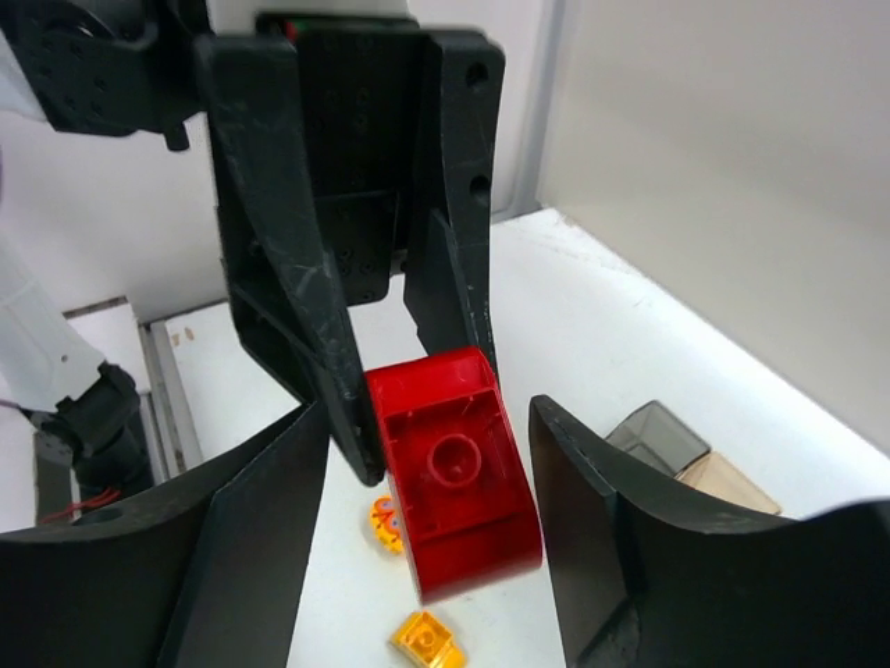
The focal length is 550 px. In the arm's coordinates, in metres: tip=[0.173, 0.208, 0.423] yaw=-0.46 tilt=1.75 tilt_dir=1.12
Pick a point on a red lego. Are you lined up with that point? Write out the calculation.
Red lego: at (452, 475)
Going straight down, the gripper lands at: (428, 409)
Offset right in the picture ≈ 0.007 m
Offset up in the picture ≈ -0.019 m
Picture right, in the arm's axes = (cos(yaw), sin(yaw)) = (cos(-0.46), sin(-0.46)) = (0.896, -0.444)
Picture up, in the arm's axes = (-sin(yaw), cos(yaw)) = (0.444, 0.896)
Move = offset right * picture right + offset up * picture up = 0.007 * (0.896, -0.444) + (-0.019) * (0.444, 0.896) = (-0.002, -0.020) m
New position = tip + move = (0.173, 0.208) + (-0.002, -0.020) = (0.171, 0.188) m
Length of the move = sqrt((-0.002)^2 + (-0.020)^2) = 0.02010 m
Lined up (within 0.02 m)? 0.02010 >= 0.02, so no
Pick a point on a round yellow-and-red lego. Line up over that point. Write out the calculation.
Round yellow-and-red lego: at (383, 522)
Going straight down, the gripper lands at: (428, 409)
Offset right in the picture ≈ -0.043 m
Offset up in the picture ≈ 0.191 m (as if seen from straight overhead; perspective puts the point's pixel below the landing spot)
Picture right, in the arm's axes = (cos(yaw), sin(yaw)) = (cos(-0.46), sin(-0.46)) = (0.896, -0.444)
Picture up, in the arm's axes = (-sin(yaw), cos(yaw)) = (0.444, 0.896)
Move = offset right * picture right + offset up * picture up = -0.043 * (0.896, -0.444) + 0.191 * (0.444, 0.896) = (0.046, 0.190) m
New position = tip + move = (0.173, 0.208) + (0.046, 0.190) = (0.219, 0.398) m
Length of the move = sqrt(0.046^2 + 0.190^2) = 0.195 m
Lined up already (within 0.02 m)? 0.195 >= 0.02, so no
